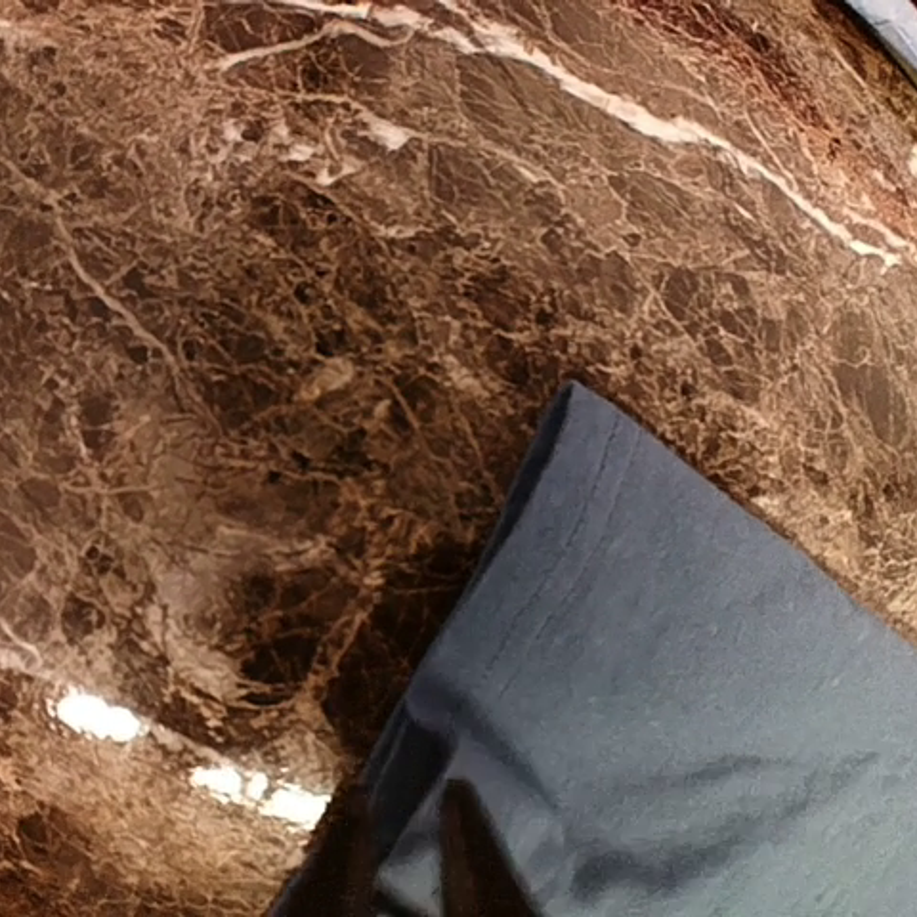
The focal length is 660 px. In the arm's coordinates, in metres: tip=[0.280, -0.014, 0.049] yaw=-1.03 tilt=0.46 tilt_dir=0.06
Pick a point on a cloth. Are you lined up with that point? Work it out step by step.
Cloth: pixel (686, 730)
Going straight down, the gripper lands at: (364, 717)
Error right in the image: about 0.079 m
Error up in the image: about -0.015 m
Image right, in the arm's axes = (cos(yaw), sin(yaw)) = (cos(-1.03), sin(-1.03)) = (0.515, -0.857)
Image up, in the arm's axes = (-sin(yaw), cos(yaw)) = (0.857, 0.515)
Move = error right * image right + error up * image up = 0.079 * (0.515, -0.857) + (-0.015) * (0.857, 0.515) = (0.028, -0.075) m
Target = tip + move = (0.280, -0.014) + (0.028, -0.075) = (0.308, -0.089) m
Length of the move = sqrt(0.028^2 + (-0.075)^2) = 0.080 m
Lined up (within 0.02 m)? 0.080 >= 0.02, so no
